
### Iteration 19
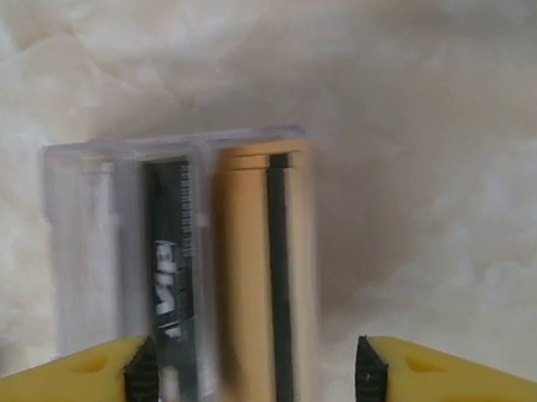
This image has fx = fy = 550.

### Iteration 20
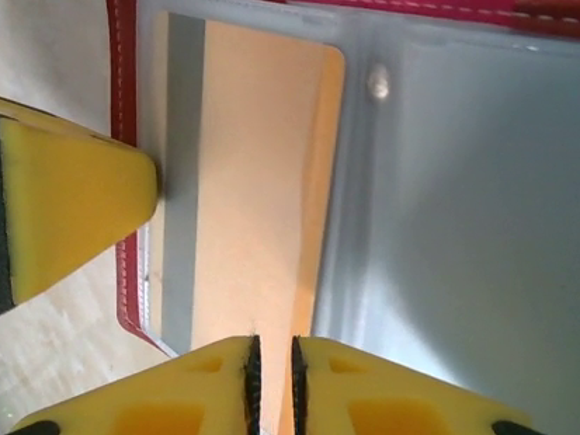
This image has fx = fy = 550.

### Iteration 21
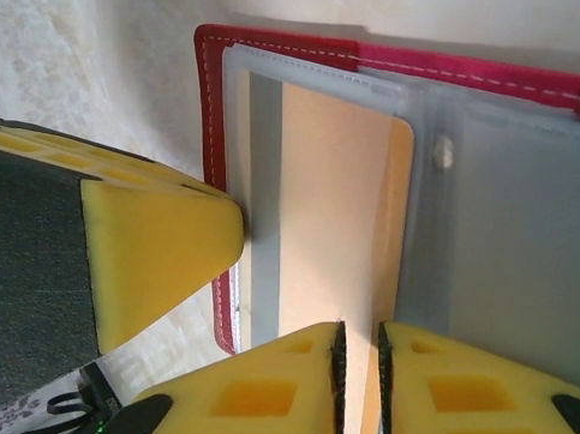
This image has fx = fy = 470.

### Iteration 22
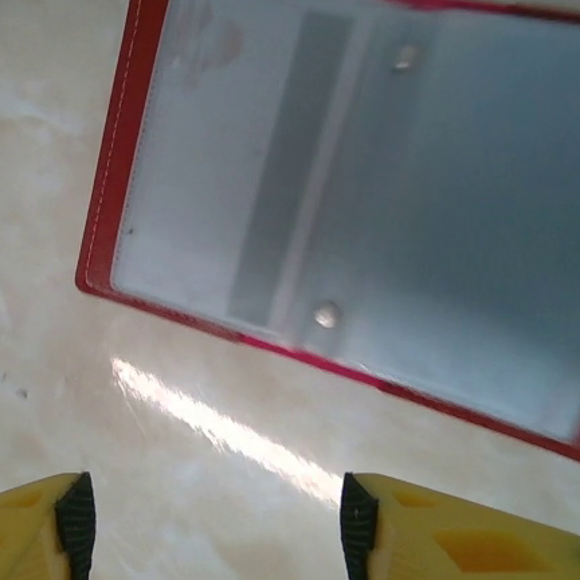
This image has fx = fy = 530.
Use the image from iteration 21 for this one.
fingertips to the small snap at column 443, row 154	1.4cm to the right / 3.8cm up / 0.7cm forward.
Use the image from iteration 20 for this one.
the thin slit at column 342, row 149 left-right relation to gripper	Right.
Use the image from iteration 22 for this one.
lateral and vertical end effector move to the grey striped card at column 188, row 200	0.8cm to the left / 3.1cm up.
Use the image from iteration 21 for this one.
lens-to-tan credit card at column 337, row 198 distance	10.1cm.
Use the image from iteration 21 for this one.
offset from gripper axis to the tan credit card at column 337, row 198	0.6cm to the left / 2.3cm up.
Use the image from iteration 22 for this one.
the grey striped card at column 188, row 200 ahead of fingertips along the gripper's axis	8.5cm.
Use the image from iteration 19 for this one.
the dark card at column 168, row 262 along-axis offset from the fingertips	7.7cm.
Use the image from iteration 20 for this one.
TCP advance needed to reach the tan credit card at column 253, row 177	3.7cm.
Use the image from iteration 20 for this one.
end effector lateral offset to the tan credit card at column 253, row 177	0.5cm to the left.
